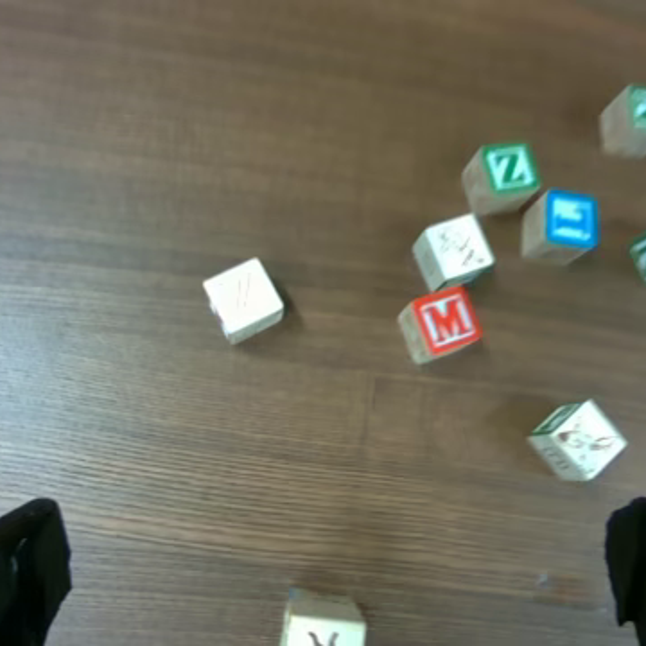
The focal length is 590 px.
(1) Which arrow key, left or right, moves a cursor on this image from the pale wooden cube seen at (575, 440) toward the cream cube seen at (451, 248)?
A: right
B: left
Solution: B
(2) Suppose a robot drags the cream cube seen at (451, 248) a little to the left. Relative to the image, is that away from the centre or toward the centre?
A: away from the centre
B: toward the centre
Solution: B
